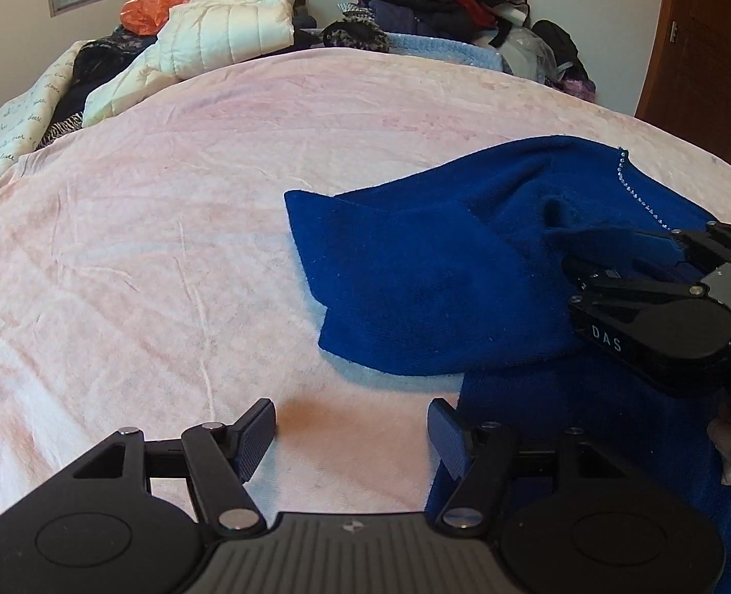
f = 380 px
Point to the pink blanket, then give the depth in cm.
(162, 220), 25.4 centimetres
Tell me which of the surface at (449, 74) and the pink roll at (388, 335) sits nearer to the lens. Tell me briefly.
There isn't a pink roll in this view.
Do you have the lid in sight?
No.
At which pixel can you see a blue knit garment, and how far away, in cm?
(438, 277), 19.1 centimetres
